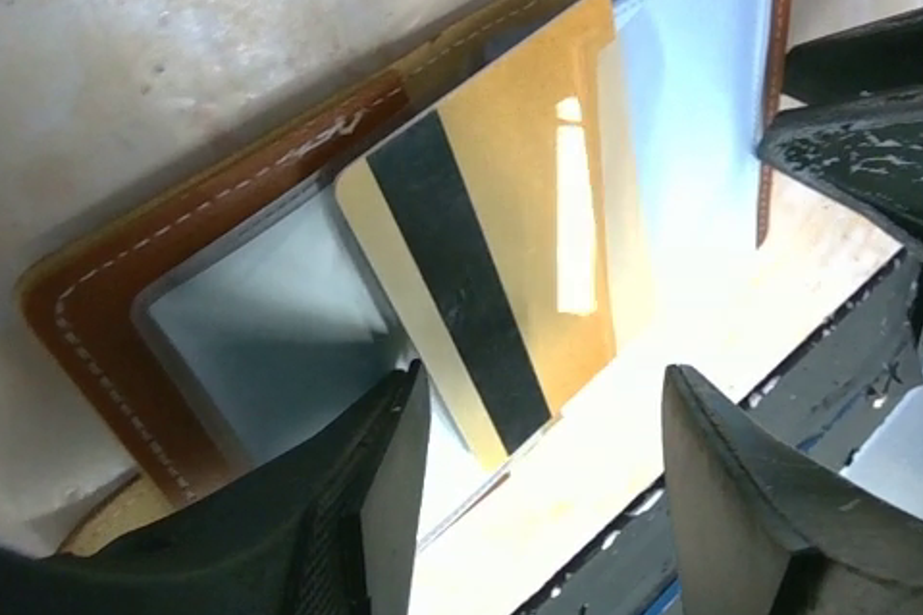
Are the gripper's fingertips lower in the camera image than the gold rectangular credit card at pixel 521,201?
yes
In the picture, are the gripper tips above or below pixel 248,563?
above
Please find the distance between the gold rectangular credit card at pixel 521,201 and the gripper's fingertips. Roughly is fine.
3cm
